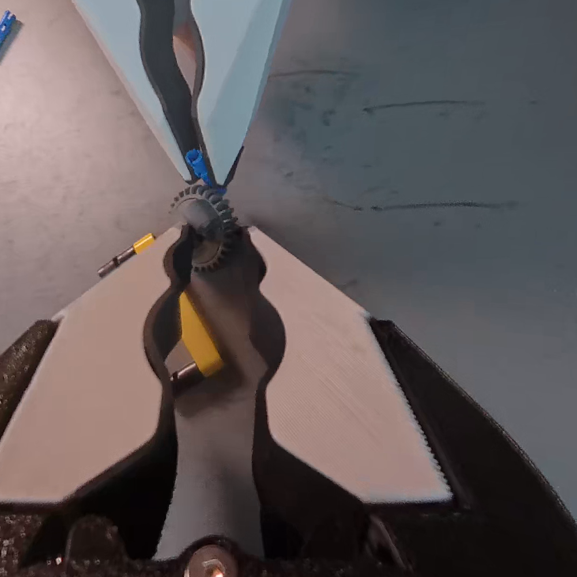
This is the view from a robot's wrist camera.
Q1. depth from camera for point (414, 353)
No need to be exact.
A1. 9 centimeters

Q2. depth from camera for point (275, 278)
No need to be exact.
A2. 11 centimeters

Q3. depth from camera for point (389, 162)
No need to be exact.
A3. 16 centimeters

